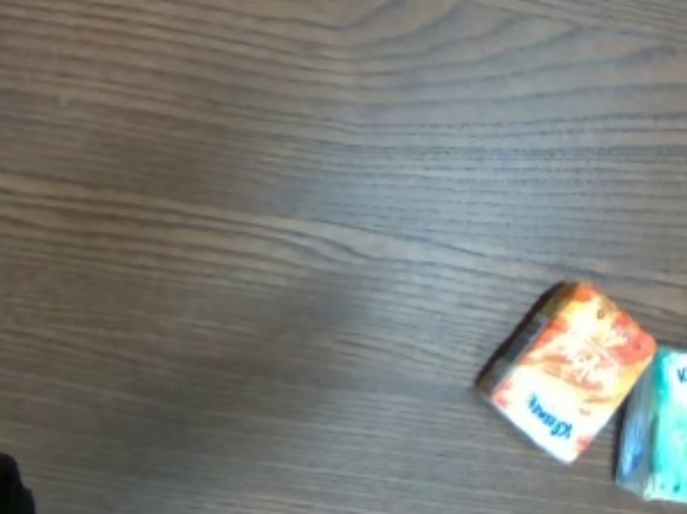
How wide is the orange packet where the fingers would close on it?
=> around 7.3 cm
